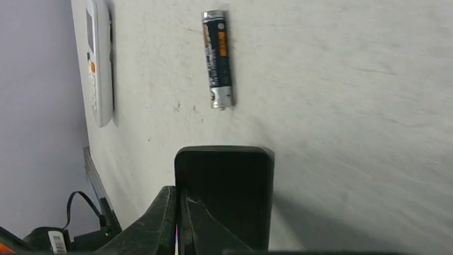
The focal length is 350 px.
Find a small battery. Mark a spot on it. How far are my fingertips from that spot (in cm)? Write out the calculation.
Where the fingertips would meet: pixel (178, 196), depth ≈ 14.9 cm
Small battery: pixel (213, 18), depth ≈ 15.0 cm
Ahead = object depth - fingertip depth = 15.0 - 14.9 = 0.1 cm
Right of the fingertips ≈ 1.5 cm
Down from the fingertips ≈ -7.6 cm
Straight-line distance = sqrt(ahead^2 + right^2 + down^2) = sqrt(0.1^2 + 1.5^2 + (-7.6)^2) = 7.7 cm
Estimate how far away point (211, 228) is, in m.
0.096
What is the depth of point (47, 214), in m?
0.816
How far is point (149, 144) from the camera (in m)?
0.302
